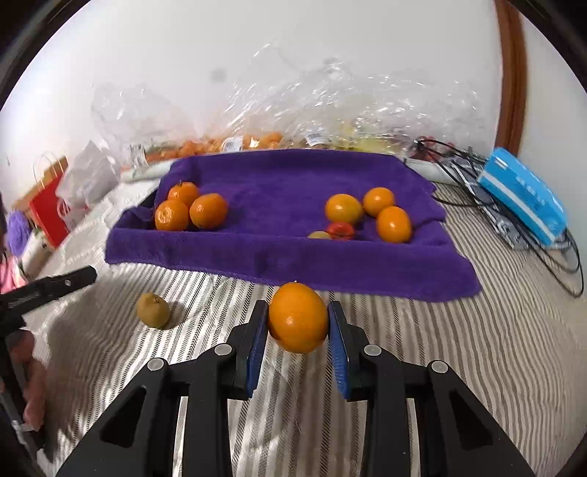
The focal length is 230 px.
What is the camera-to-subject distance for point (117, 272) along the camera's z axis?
0.195m

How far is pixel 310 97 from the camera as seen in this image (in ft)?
1.151

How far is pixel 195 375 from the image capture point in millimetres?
61

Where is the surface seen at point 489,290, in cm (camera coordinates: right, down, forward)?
(17.6, 3.7, 15.1)

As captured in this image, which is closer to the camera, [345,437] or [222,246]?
[345,437]

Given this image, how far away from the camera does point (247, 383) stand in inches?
2.57

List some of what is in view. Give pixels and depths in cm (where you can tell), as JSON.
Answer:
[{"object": "yellow-green fruit", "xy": [153, 310], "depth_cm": 13.7}, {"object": "orange fruit", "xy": [298, 317], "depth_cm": 10.2}, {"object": "red tomato", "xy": [341, 229], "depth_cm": 18.5}, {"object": "purple towel", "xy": [286, 184], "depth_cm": 29.3}, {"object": "blue box", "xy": [521, 195]}]

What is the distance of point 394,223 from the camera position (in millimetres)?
176

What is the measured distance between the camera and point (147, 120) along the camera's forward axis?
317 millimetres

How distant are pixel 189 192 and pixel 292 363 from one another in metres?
0.215

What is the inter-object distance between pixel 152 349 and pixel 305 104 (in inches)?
16.90

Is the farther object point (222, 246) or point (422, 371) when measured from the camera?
point (222, 246)

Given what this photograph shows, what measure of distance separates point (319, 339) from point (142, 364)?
13.3cm

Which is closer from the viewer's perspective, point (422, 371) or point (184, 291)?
point (422, 371)

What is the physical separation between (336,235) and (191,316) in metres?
0.133

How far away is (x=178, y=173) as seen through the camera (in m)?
0.291

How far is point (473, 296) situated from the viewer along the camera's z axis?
5.91 inches

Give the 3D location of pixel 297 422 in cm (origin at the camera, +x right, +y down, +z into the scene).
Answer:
(-0.1, 9.6, 9.9)
